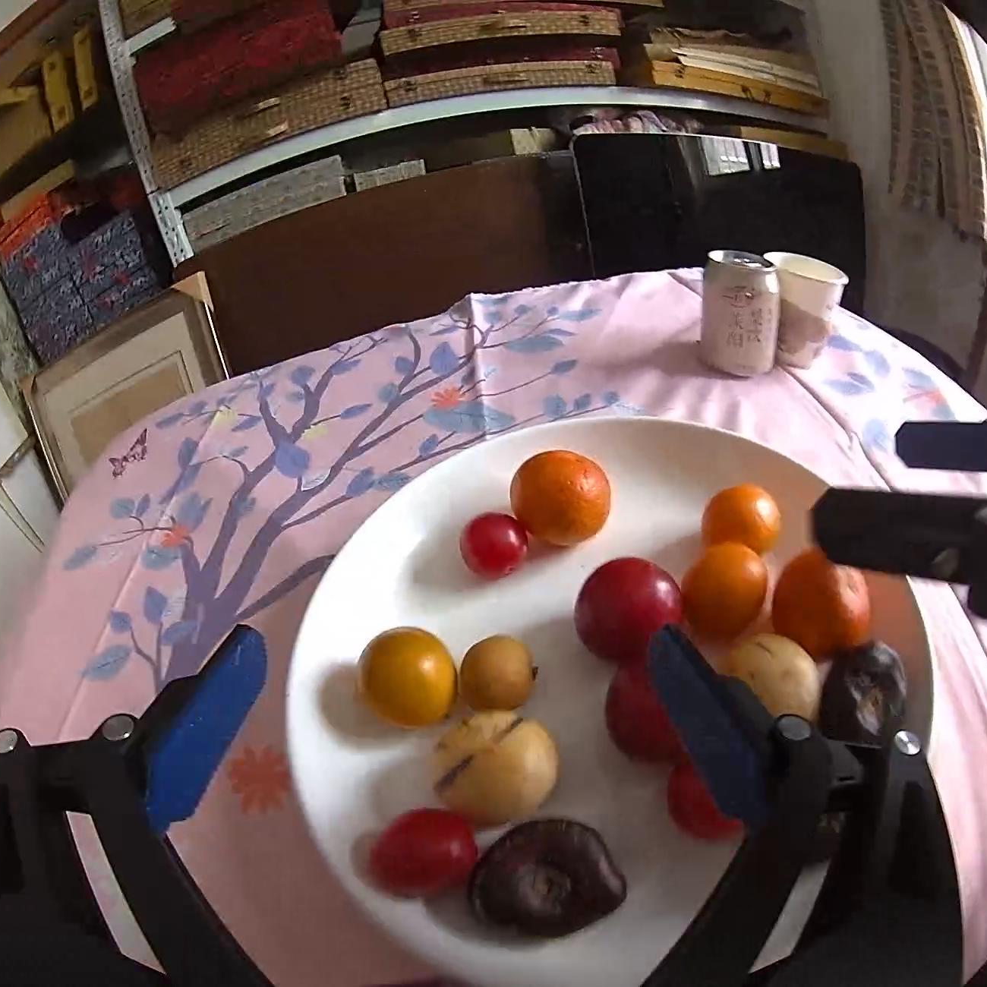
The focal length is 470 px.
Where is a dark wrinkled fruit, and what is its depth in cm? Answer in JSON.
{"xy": [544, 875], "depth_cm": 9.8}
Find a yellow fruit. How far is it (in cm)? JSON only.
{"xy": [409, 677], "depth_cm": 14.9}
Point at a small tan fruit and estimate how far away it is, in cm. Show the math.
Position in the image: (495, 672)
Edges: (458, 673), (536, 673)
Apparent size = 536 - 458 = 78 px
Real size ≈ 2.7 cm
Depth = focal length · real size / apparent size = 470 · 2.7 / 78 = 16.3 cm
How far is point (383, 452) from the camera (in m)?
0.32
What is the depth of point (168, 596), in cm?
25.4
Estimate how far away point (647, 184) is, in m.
0.79
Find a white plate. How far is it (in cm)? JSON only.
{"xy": [340, 622], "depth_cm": 18.4}
